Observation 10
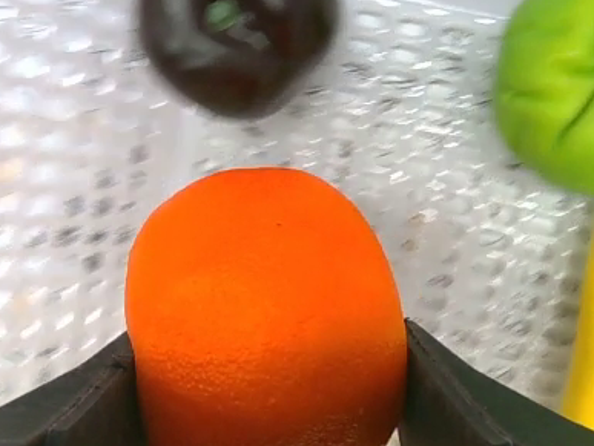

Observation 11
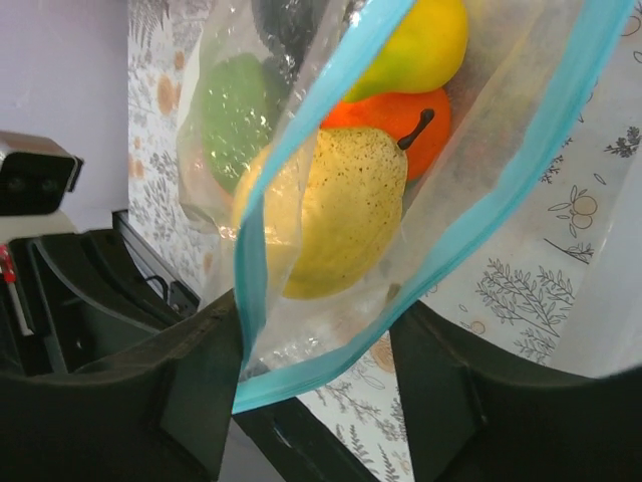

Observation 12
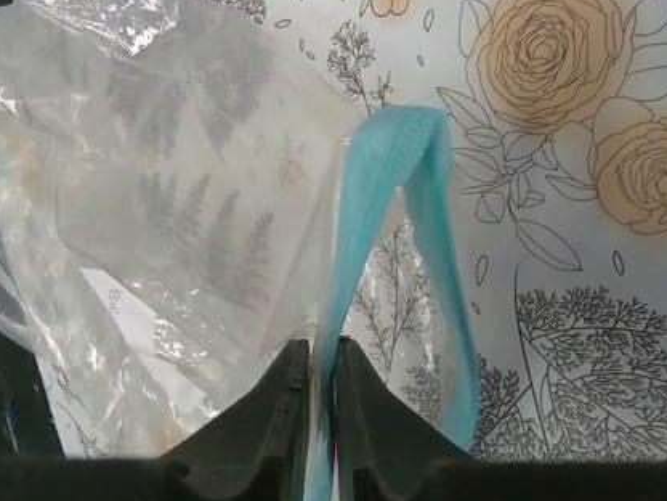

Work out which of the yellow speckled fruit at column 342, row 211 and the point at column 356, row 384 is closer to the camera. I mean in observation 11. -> The yellow speckled fruit at column 342, row 211 is the nearer one.
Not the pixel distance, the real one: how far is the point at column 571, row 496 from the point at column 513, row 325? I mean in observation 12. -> Around 14.9 cm, point to point.
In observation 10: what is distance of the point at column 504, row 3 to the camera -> About 20.9 cm.
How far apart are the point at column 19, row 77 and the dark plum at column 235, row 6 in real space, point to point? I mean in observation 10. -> Straight line: 6.4 cm.
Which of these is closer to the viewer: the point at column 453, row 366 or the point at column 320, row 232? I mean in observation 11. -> The point at column 453, row 366 is the nearer one.
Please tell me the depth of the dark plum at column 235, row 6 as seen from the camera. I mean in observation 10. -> 17.0 cm.
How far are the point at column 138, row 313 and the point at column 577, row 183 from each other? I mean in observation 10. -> Approximately 12.0 cm.
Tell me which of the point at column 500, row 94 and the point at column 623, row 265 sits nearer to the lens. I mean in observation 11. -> Closer: the point at column 623, row 265
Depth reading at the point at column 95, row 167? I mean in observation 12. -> It's about 29.5 cm away.
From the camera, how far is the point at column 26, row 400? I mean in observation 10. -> Looks like 9.1 cm.
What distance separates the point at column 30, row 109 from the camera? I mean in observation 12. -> Close to 32.4 cm.
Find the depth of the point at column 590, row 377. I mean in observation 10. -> 18.5 cm, roughly.
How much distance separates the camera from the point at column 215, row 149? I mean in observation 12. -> 24.5 cm.
